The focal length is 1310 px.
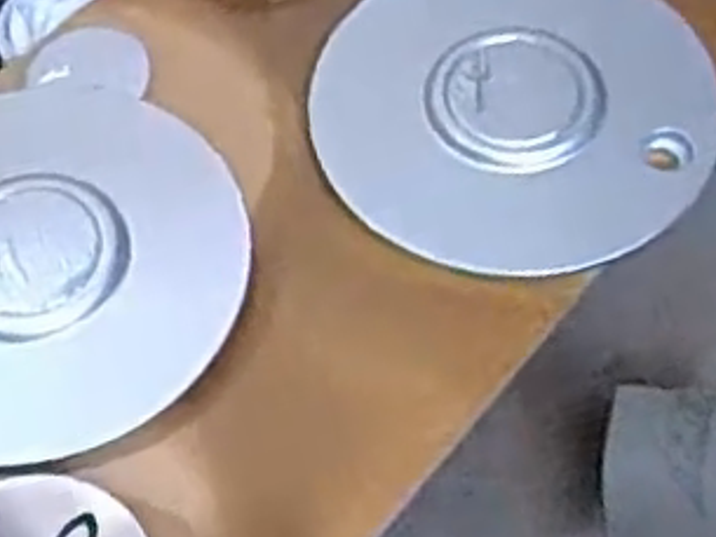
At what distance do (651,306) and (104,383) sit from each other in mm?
207

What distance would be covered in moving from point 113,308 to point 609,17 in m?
0.21

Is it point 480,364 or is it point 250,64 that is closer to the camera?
point 480,364

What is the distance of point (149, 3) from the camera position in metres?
0.51

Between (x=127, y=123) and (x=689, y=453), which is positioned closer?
(x=689, y=453)

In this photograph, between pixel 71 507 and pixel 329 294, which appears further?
pixel 329 294

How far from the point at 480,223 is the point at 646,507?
10.6 cm

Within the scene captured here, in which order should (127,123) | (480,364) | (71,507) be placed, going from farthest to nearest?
(127,123) > (480,364) > (71,507)

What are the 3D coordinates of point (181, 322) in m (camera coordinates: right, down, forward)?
(-0.056, 0.017, 0.416)

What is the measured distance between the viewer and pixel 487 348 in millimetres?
423

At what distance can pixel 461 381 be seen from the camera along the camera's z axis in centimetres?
41.8

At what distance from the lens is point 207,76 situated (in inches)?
19.13

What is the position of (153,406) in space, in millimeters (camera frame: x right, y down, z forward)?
(-63, 43, 406)

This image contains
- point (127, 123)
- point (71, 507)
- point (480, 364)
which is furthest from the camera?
point (127, 123)

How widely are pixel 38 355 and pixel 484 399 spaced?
0.464 feet

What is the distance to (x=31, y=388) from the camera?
40.7 centimetres

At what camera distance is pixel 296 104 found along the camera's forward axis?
476 mm

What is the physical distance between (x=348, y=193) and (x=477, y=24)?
87 mm

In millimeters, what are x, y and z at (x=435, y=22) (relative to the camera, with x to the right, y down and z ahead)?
(29, -91, 481)

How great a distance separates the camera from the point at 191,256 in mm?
430

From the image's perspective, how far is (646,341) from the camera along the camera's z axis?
0.49 m

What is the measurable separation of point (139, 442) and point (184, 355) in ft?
0.10

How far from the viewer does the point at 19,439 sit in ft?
1.31
